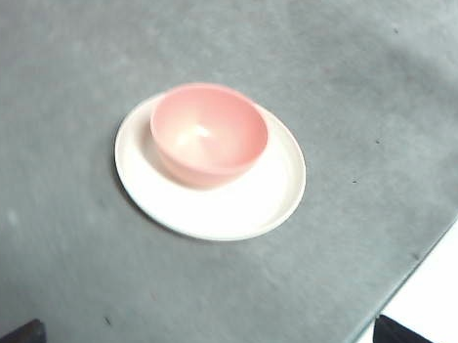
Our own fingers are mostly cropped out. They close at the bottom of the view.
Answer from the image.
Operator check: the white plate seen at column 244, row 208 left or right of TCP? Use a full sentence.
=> To grasp the white plate, the jaws have to slide right.
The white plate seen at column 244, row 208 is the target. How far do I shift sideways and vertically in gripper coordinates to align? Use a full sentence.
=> The in-plane displacement from the gripper axis to the white plate seen at column 244, row 208 amounts to 1.3 inches right and 2.9 inches down.
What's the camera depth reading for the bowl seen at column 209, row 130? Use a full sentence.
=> Along the camera's viewing axis, the bowl is 19.6 inches out.
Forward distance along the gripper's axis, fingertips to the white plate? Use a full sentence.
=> Depth-wise, along the approach, the white plate lies in front of the fingers by 12.9 inches.
